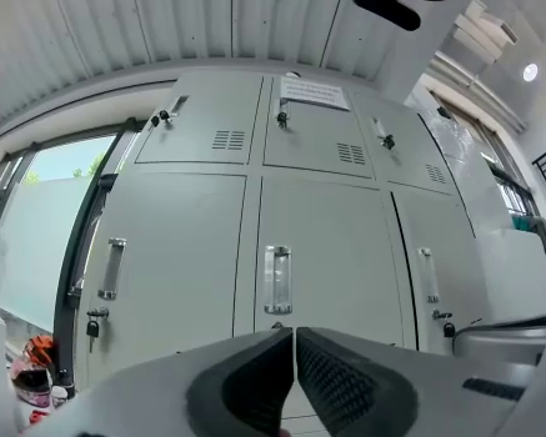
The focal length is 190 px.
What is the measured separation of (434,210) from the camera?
1.206 ft

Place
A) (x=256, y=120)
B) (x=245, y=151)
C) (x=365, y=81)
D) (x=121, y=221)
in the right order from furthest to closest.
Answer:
(x=365, y=81) → (x=256, y=120) → (x=245, y=151) → (x=121, y=221)

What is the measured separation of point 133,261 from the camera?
27.6 cm

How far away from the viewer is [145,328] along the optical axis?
0.758ft

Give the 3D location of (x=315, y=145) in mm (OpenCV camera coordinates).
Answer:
(96, -172, 419)

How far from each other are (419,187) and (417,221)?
0.112 metres

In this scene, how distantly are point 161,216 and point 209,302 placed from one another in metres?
0.174

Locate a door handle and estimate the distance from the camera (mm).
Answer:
(275, 279), 279 mm

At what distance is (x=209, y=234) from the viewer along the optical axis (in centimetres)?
30.6

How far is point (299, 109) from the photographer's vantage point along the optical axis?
48.2cm

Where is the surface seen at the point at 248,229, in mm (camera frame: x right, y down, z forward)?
(-42, 18, 315)

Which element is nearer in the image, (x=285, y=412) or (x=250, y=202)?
(x=285, y=412)

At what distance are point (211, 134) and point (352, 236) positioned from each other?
377 mm

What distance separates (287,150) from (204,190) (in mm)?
196

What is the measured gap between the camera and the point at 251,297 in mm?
265

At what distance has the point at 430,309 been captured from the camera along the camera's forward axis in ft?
0.830

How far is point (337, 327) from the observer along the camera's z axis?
24.7 centimetres

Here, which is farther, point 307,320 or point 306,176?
point 306,176
